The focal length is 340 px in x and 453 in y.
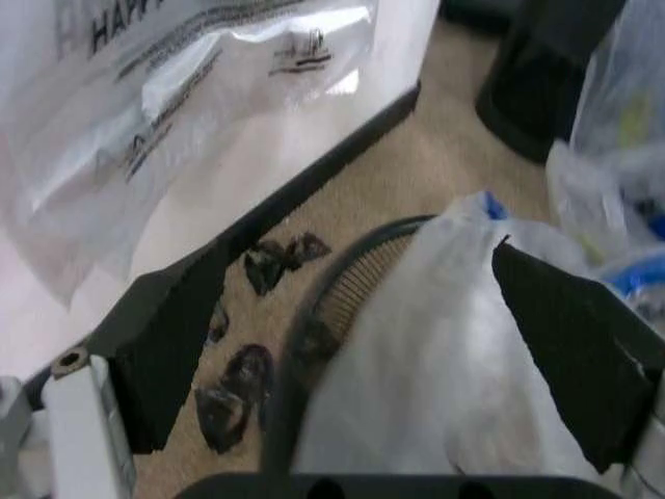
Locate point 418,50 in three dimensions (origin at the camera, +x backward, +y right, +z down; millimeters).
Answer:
(-656, 167, -292)

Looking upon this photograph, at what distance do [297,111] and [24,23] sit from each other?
0.32 m

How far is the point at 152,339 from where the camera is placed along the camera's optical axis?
3.12 inches

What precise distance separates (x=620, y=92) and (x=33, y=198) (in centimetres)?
79.0

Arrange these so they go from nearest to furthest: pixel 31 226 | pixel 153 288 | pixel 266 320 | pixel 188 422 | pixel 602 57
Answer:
pixel 153 288, pixel 31 226, pixel 188 422, pixel 266 320, pixel 602 57

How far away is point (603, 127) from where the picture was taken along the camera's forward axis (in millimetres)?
609

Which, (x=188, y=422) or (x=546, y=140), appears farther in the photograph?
(x=546, y=140)

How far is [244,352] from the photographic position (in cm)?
43.6

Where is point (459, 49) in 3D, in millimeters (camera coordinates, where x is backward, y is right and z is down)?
(-954, 360, -427)

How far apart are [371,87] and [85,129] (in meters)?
0.47

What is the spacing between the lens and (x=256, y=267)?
49.6 centimetres

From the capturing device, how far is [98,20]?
0.606ft

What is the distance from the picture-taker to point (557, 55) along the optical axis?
0.65m

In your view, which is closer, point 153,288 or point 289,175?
point 153,288

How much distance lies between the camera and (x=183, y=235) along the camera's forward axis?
1.299 feet

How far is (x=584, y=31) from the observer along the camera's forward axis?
0.62 m

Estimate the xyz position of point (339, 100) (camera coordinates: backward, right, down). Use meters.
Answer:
(-0.517, 0.011, -0.173)

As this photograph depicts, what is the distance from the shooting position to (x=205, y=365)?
0.42m

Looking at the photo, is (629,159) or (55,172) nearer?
(55,172)

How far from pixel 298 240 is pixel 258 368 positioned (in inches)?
6.58

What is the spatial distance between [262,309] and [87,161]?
0.29 meters

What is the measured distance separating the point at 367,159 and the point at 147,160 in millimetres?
462

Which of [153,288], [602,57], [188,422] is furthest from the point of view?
[602,57]
